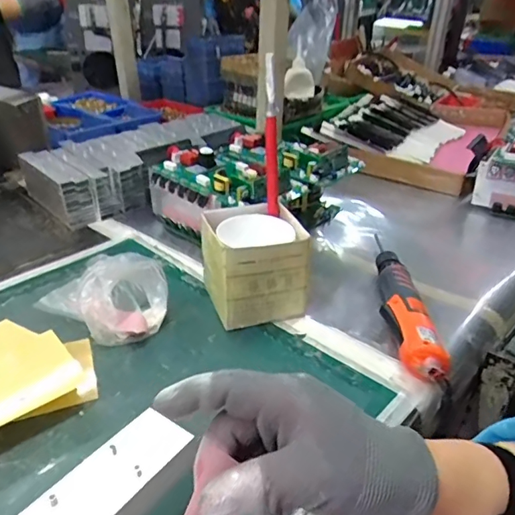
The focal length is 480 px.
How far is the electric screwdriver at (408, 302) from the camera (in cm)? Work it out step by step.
Opposite edges: (374, 235), (445, 383)
Actual size across the line of sight ≈ 20.0 cm
Apparent size = √((445 - 374)² + (383 - 235)²) = 164 px
Depth = focal length · actual size / apparent size = 480 · 20.0 / 164 = 58.5 cm
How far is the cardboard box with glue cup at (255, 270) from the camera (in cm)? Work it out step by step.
Opposite edges: (255, 204), (255, 325)
Actual size across the line of sight ≈ 15.3 cm
Apparent size = 325 - 204 = 121 px
Depth = focal length · actual size / apparent size = 480 · 15.3 / 121 = 60.7 cm
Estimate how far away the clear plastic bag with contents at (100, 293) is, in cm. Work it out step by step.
Opposite edges: (34, 303), (167, 303)
Actual size across the line of sight ≈ 15.5 cm
Apparent size = 167 - 34 = 133 px
Depth = focal length · actual size / apparent size = 480 · 15.5 / 133 = 55.9 cm
